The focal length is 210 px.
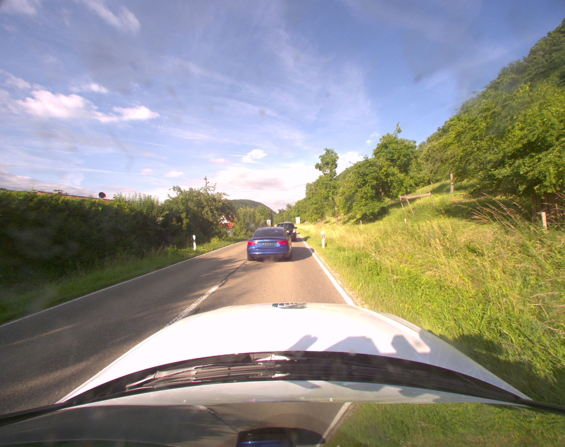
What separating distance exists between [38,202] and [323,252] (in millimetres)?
11821

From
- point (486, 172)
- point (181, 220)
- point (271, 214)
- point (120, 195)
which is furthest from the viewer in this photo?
point (271, 214)

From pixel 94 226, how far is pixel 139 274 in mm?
5835

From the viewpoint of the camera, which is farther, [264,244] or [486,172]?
[486,172]

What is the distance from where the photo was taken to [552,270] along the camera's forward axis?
3.60 meters

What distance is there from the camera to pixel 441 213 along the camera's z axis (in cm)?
1377

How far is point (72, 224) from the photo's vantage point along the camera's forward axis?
9191mm

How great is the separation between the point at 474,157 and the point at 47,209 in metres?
16.5

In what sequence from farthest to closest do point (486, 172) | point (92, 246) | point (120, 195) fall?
1. point (120, 195)
2. point (92, 246)
3. point (486, 172)

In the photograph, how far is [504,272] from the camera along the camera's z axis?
4.03m

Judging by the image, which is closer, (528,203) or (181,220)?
(528,203)

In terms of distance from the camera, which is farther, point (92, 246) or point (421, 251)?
point (92, 246)

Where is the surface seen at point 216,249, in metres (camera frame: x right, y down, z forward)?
(-4.68, 1.78, 14.09)

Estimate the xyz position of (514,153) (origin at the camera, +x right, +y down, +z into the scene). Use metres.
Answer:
(8.31, -2.48, 7.69)

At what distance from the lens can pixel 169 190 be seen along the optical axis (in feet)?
73.1

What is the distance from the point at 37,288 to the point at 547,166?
633 inches

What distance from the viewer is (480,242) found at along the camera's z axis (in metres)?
5.24

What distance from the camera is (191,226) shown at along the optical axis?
53.6ft

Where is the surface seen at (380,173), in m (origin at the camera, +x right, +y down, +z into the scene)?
(8.46, -4.36, 19.10)

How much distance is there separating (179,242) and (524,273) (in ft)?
54.2

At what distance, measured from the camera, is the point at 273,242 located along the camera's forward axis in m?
8.02

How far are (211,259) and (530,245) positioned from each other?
9.91 metres

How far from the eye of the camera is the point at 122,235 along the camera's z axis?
39.4 ft
